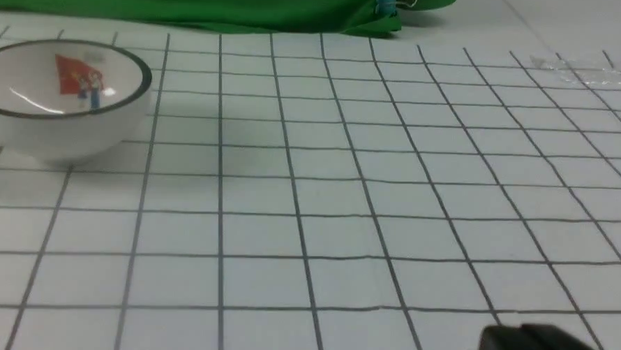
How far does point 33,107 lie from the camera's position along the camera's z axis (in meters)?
0.421

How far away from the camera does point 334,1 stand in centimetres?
63.8

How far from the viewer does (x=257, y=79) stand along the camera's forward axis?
1.788 ft

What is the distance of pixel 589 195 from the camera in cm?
44.3

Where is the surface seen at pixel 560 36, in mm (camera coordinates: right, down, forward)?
(272, -150, 710)

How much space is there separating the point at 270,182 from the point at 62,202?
0.129m

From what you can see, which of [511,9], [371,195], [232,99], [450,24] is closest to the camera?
[371,195]

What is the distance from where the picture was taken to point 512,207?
421 mm

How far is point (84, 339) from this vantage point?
11.34 inches

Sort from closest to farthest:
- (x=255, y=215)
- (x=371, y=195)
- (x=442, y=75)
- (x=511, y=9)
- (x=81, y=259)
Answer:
(x=81, y=259) → (x=255, y=215) → (x=371, y=195) → (x=442, y=75) → (x=511, y=9)

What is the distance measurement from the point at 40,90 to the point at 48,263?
15.2 centimetres

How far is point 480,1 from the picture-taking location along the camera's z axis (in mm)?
790

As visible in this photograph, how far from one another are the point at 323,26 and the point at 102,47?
265 mm

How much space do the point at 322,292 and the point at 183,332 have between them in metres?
0.077

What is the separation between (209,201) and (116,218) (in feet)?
0.186

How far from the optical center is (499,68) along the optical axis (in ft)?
2.031

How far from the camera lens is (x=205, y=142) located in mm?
448

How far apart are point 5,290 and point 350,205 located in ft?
0.670

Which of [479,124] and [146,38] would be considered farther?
[146,38]

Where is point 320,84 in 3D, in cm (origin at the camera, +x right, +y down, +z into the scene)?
(0.9, -7.8, 55.0)

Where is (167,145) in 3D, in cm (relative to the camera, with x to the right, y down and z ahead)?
(-9.9, -2.0, 43.9)

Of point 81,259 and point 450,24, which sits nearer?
point 81,259

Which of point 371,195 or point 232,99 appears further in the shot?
point 232,99
